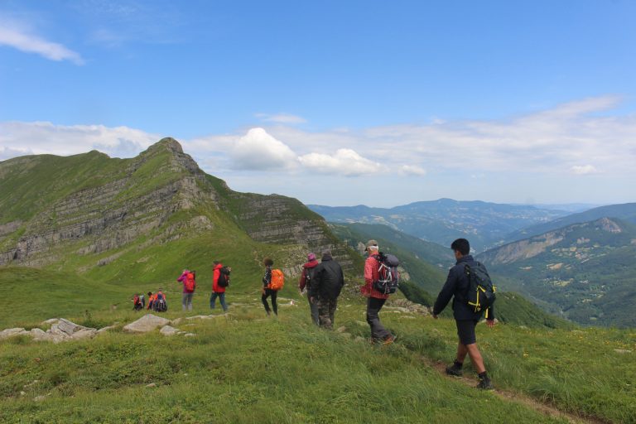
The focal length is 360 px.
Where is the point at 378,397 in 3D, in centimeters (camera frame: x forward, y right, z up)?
(759, 129, -392)

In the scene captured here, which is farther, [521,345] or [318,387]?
[521,345]

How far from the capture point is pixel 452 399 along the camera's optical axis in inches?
299

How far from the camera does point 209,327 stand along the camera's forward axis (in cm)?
1490

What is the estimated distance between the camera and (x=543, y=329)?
65.2ft

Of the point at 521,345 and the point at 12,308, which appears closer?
the point at 521,345

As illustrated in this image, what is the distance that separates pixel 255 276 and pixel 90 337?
50510mm

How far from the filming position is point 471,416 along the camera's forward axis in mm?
6758

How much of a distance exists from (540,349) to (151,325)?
52.7 ft

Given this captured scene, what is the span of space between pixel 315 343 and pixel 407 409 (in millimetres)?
4644

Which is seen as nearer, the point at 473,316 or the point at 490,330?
the point at 473,316

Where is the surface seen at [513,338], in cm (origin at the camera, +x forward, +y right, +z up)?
(1529, 831, -538)

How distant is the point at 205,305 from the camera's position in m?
33.8

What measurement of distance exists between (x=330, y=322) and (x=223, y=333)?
4.21 meters

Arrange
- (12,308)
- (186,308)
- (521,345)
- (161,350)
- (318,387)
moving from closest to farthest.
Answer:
(318,387) → (161,350) → (521,345) → (186,308) → (12,308)

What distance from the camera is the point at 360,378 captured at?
27.5 feet

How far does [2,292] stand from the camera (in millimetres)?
37094

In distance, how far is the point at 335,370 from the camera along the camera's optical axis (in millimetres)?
9227

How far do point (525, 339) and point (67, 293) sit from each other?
45.7 m

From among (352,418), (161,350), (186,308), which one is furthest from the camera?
(186,308)

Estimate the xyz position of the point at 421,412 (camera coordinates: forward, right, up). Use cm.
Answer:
(699, 201, -391)

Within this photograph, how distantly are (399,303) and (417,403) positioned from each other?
2302 inches

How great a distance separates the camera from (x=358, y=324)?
1468 cm
